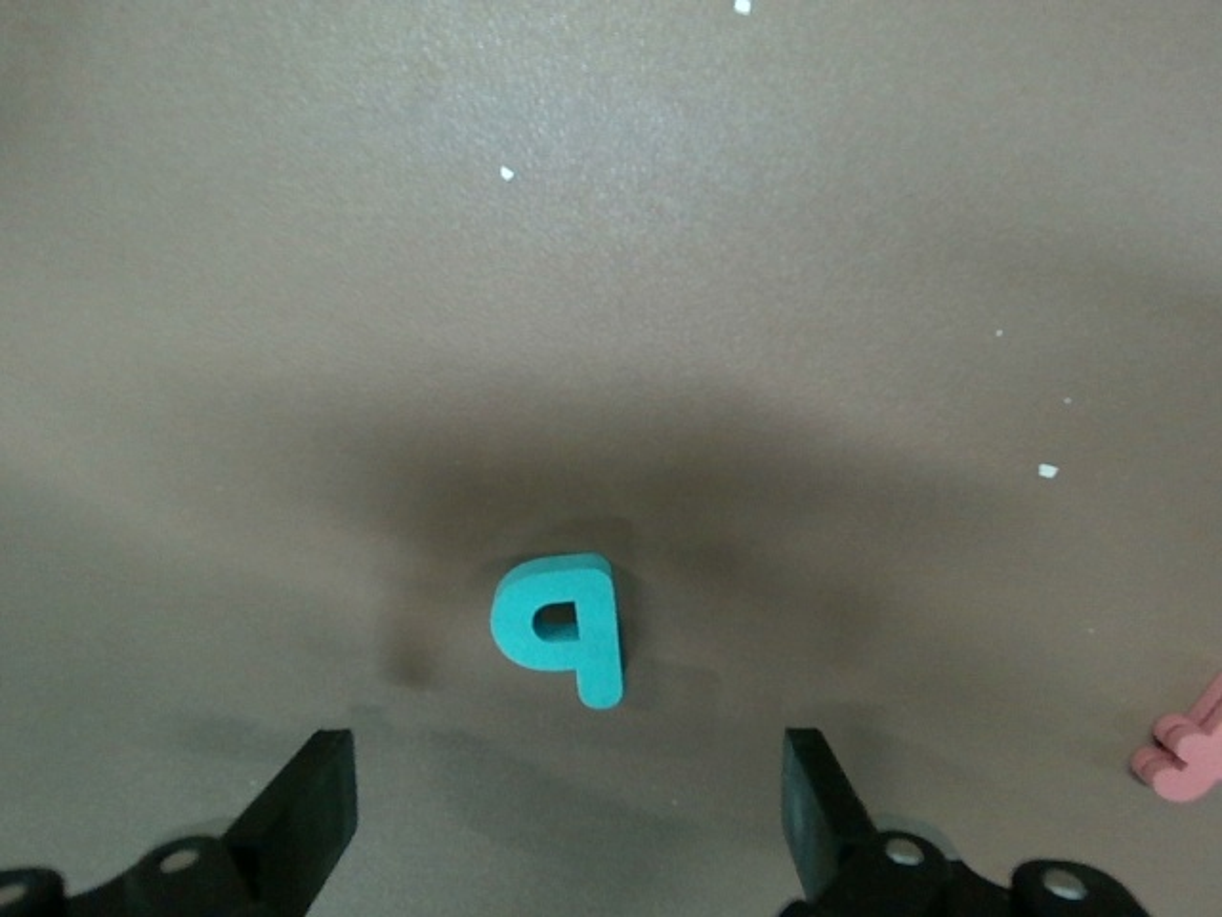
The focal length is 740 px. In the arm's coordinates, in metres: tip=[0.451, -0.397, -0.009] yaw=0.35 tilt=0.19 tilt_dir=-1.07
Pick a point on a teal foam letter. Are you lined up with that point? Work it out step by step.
Teal foam letter: pixel (583, 648)
Where the gripper would land: (570, 746)
Gap right in the picture ≈ 0.003 m
Gap up in the picture ≈ 0.029 m
Picture right, in the arm's axes = (cos(yaw), sin(yaw)) = (cos(0.35), sin(0.35)) = (0.939, 0.343)
Picture up, in the arm's axes = (-sin(yaw), cos(yaw)) = (-0.343, 0.939)
Move = gap right × picture right + gap up × picture up = 0.003 × (0.939, 0.343) + 0.029 × (-0.343, 0.939) = (-0.007, 0.028) m
New position = tip + move = (0.451, -0.397) + (-0.007, 0.028) = (0.444, -0.369) m
Distance to move = √((-0.007)² + 0.028²) = 0.029 m
Lined up (within 0.02 m)? 0.029 ≥ 0.02, so no
